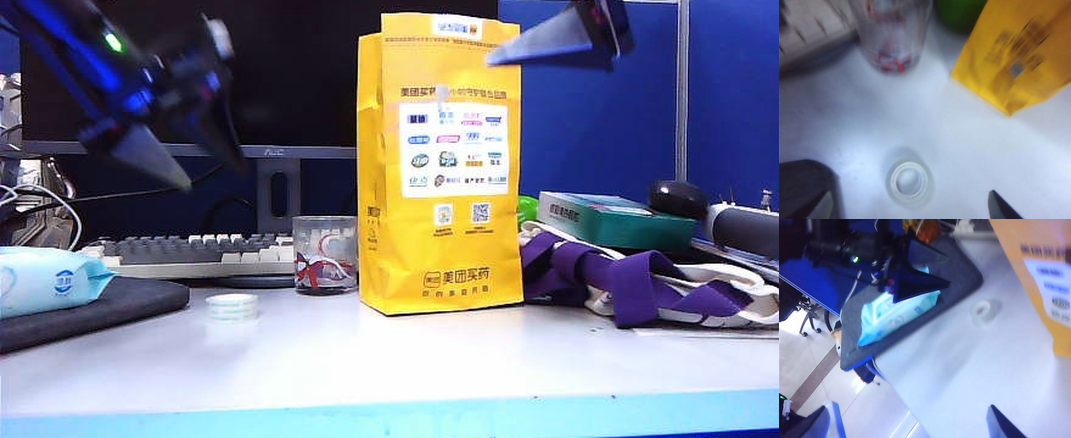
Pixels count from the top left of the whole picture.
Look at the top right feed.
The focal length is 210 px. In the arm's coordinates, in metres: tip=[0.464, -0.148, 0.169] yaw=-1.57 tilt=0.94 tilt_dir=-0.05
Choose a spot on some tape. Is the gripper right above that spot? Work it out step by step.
Tape: at (910, 183)
Where the gripper would land: (909, 200)
Gap right in the image ≈ -0.001 m
Gap up in the image ≈ 0.016 m
Image right, in the arm's axes = (cos(yaw), sin(yaw)) = (cos(-1.57), sin(-1.57)) = (0.001, -1.000)
Image up, in the arm's axes = (-sin(yaw), cos(yaw)) = (1.000, 0.001)
Move = gap right × image right + gap up × image up = -0.001 × (0.001, -1.000) + 0.016 × (1.000, 0.001) = (0.016, 0.001) m
New position = tip + move = (0.464, -0.148) + (0.016, 0.001) = (0.480, -0.147) m
Distance to move = √(0.016² + 0.001²) = 0.016 m
Lined up (within 0.02 m)? 0.016 < 0.02, so yes
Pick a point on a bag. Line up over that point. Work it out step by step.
Bag: at (1016, 60)
Where the gripper would land: (909, 200)
Gap right in the image ≈ 0.091 m
Gap up in the image ≈ 0.119 m
Image right, in the arm's axes = (cos(yaw), sin(yaw)) = (cos(-1.57), sin(-1.57)) = (0.001, -1.000)
Image up, in the arm's axes = (-sin(yaw), cos(yaw)) = (1.000, 0.001)
Move = gap right × image right + gap up × image up = 0.091 × (0.001, -1.000) + 0.119 × (1.000, 0.001) = (0.119, -0.091) m
New position = tip + move = (0.464, -0.148) + (0.119, -0.091) = (0.583, -0.239) m
Distance to move = √(0.119² + (-0.091)²) = 0.150 m
Lined up before moving (within 0.02 m)? 0.150 ≥ 0.02, so no
